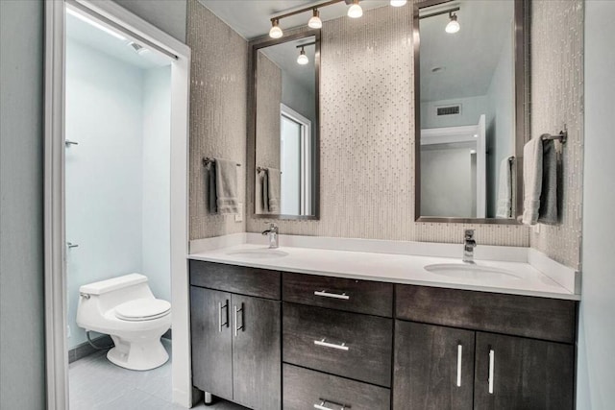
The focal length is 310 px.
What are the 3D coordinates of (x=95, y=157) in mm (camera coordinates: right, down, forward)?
(-1668, -371, 2441)

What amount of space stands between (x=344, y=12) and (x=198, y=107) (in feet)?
3.72

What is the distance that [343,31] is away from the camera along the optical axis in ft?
6.84

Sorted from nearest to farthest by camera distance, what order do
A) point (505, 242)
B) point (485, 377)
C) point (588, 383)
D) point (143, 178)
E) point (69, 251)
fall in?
point (588, 383)
point (485, 377)
point (505, 242)
point (69, 251)
point (143, 178)

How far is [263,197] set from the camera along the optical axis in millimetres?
2316

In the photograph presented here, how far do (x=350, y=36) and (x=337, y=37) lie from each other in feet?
0.29

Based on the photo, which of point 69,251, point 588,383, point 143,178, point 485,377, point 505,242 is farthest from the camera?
point 143,178

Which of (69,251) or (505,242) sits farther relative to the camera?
(69,251)

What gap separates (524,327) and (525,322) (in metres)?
0.02

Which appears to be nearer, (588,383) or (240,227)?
(588,383)

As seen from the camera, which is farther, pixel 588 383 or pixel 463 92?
pixel 463 92

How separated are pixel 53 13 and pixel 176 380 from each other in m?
1.94

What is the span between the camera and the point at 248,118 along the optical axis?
2.38 m

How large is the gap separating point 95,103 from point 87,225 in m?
0.96

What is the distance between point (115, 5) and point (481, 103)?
192cm

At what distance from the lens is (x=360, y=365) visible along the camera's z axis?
1.40 metres

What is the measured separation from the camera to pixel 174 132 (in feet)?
6.16

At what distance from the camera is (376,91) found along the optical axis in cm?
199

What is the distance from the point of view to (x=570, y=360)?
1.10 meters

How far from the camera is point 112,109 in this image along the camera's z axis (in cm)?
255

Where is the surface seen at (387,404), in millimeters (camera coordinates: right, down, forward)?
(349, 868, 1348)

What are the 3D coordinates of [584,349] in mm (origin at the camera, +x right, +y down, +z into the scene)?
(907, 475, 1015)

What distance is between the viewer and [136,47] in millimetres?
2318
